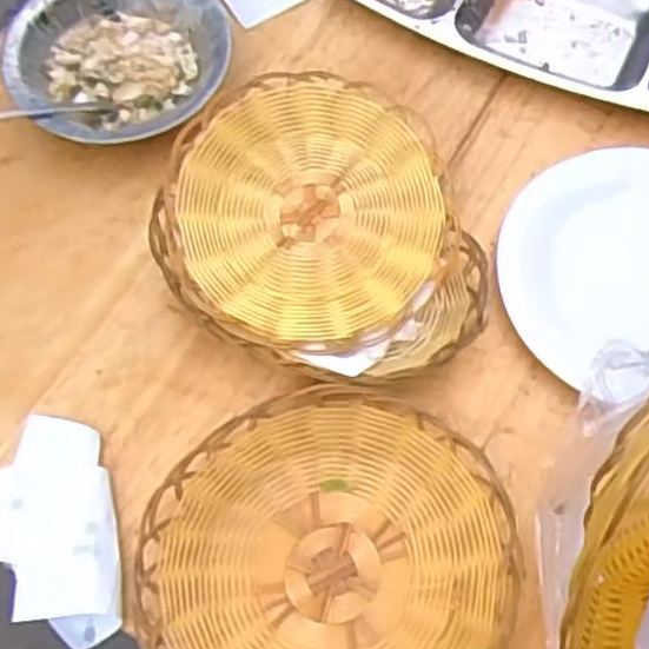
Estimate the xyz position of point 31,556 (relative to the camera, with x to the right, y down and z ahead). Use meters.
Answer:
(-0.186, 0.149, 0.565)

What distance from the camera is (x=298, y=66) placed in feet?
2.487

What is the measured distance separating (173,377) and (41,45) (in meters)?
0.320

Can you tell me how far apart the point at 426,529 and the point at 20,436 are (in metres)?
0.287

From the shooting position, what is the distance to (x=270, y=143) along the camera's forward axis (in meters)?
0.645

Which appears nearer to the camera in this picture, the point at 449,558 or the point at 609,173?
the point at 449,558

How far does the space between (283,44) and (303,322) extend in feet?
0.953

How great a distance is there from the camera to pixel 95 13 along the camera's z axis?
0.765 meters

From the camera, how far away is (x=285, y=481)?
0.575m

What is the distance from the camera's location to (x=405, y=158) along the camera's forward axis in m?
0.638

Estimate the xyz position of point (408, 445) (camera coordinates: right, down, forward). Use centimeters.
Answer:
(5.7, 8.2, 57.3)

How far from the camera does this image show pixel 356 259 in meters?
0.633

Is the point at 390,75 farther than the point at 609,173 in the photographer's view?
Yes

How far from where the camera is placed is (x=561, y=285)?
0.622 metres

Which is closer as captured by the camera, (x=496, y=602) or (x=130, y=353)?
(x=496, y=602)

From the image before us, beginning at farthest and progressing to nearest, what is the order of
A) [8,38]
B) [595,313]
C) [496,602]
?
[8,38], [595,313], [496,602]

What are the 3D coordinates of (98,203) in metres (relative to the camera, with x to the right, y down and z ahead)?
(-0.178, -0.096, 0.704)

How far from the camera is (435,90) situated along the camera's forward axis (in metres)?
0.731

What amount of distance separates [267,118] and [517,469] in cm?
31.5

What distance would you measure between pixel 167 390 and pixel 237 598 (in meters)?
0.160

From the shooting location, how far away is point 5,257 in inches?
27.31

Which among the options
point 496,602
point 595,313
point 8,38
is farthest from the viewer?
point 8,38

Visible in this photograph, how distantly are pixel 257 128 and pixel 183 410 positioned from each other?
0.702 feet
